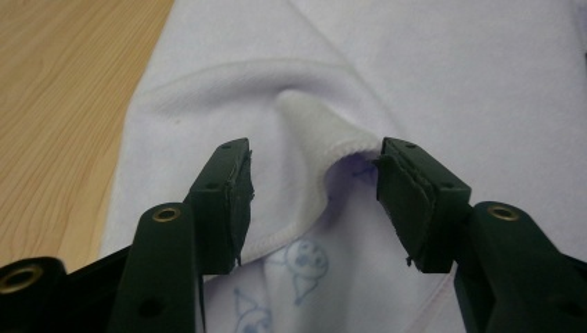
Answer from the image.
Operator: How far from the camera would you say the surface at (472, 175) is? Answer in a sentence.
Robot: The distance from the camera to the surface at (472, 175) is 0.165 metres.
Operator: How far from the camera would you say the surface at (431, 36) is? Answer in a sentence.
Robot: The distance from the camera to the surface at (431, 36) is 0.214 metres.
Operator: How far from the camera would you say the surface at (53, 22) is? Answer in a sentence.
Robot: The distance from the camera to the surface at (53, 22) is 0.245 metres.
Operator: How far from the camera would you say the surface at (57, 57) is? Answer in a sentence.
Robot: The distance from the camera to the surface at (57, 57) is 0.225 metres.
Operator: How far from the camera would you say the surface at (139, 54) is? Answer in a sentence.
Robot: The distance from the camera to the surface at (139, 54) is 0.222 metres.
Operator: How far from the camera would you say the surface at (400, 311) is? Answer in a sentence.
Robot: The distance from the camera to the surface at (400, 311) is 0.116 metres.
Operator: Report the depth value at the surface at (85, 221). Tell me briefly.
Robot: The camera depth at the surface at (85, 221) is 0.162 metres.
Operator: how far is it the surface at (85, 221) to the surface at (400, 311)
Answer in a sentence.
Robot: Between the surface at (85, 221) and the surface at (400, 311), the distance is 0.164 metres.
